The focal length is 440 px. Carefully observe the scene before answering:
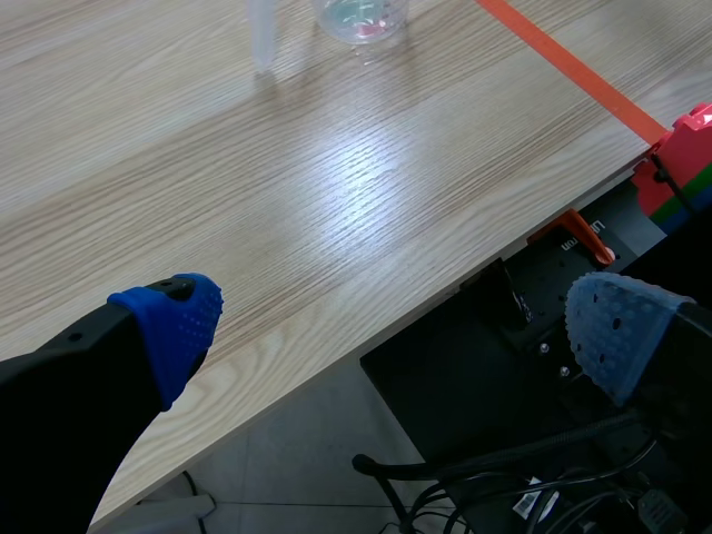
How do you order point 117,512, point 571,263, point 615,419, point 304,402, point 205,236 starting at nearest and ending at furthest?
point 117,512, point 205,236, point 615,419, point 571,263, point 304,402

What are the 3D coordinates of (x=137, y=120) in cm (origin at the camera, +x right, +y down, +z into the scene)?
(-16.3, -11.4, 31.9)

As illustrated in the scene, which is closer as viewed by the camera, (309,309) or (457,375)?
(309,309)

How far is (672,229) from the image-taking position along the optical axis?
1.025 ft

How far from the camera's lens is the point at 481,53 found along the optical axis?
33.6cm

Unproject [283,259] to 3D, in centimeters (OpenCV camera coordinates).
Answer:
(-4.7, -1.0, 27.2)

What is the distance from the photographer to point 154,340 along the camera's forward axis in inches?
3.51

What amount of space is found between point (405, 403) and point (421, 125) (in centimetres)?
29.2

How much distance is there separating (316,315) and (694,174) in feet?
0.847

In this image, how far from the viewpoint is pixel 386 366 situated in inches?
19.06

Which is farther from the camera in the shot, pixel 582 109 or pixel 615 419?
pixel 615 419

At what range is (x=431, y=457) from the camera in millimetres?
449

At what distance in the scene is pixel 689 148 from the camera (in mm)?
275

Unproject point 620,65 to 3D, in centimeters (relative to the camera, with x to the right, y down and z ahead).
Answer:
(19.8, -16.0, 32.9)

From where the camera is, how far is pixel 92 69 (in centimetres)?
34.1

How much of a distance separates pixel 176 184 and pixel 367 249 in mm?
139

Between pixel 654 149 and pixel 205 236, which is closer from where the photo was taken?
pixel 205 236

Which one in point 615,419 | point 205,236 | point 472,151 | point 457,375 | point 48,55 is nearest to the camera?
point 205,236

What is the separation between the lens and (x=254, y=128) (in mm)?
313

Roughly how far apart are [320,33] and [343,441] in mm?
770

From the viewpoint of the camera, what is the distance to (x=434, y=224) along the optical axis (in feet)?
0.915

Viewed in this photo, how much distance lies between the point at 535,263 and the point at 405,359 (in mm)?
188

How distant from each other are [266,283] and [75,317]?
4.57 inches
